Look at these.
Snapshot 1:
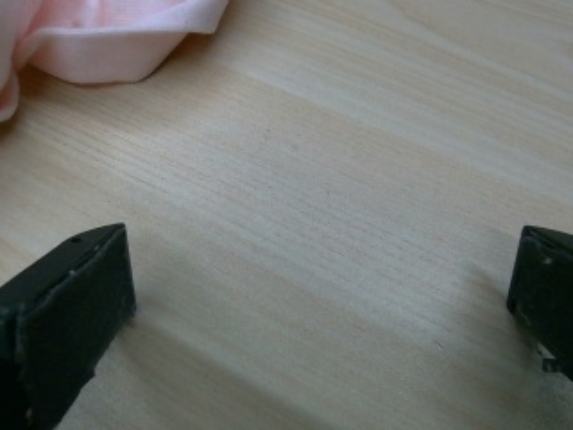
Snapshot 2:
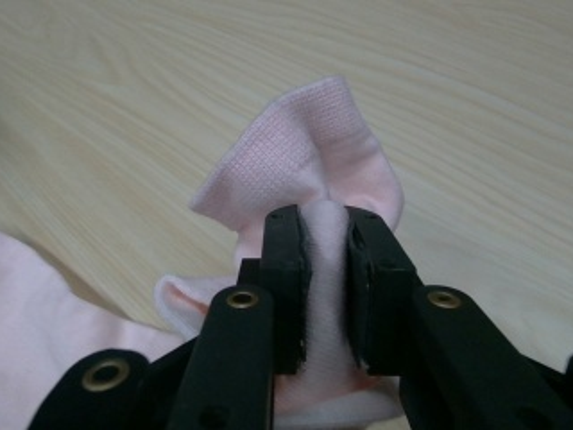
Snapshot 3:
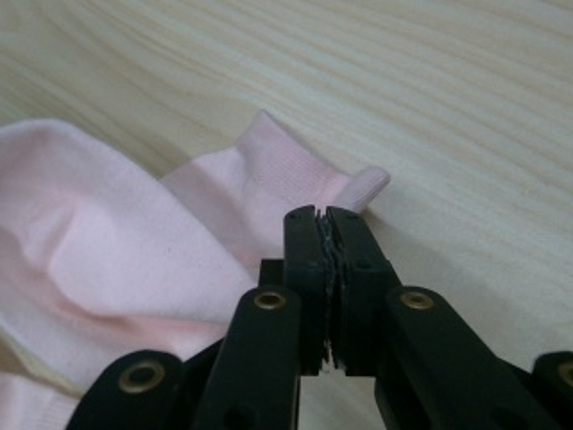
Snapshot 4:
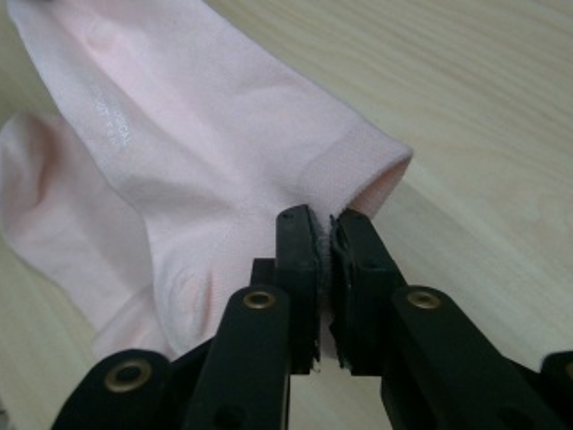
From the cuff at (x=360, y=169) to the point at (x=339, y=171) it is 0.5cm.
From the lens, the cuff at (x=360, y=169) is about 9.5cm away.
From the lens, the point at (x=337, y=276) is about 8.3cm away.
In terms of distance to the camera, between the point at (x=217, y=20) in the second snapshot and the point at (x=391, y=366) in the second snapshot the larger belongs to the point at (x=217, y=20) in the second snapshot.
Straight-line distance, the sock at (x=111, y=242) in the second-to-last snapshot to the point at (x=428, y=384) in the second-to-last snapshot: 11.2cm.
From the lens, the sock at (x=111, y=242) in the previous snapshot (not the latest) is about 13.2cm away.
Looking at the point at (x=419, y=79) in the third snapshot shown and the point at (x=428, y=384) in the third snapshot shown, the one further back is the point at (x=419, y=79) in the third snapshot shown.
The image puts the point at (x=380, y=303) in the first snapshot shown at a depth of 10.1cm.
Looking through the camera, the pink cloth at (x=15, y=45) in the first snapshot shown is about 12.0cm away.
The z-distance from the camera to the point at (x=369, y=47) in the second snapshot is 26.2cm.
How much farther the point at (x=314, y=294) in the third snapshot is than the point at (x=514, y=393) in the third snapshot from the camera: 2.8cm.
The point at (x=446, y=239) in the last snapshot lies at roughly 18.9cm from the camera.
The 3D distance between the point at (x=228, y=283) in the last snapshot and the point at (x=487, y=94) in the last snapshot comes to 19.2cm.
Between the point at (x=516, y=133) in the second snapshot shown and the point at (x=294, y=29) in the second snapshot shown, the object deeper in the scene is the point at (x=294, y=29) in the second snapshot shown.
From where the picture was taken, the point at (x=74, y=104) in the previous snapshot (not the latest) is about 17.8cm away.
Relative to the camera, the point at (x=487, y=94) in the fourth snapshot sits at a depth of 21.4cm.
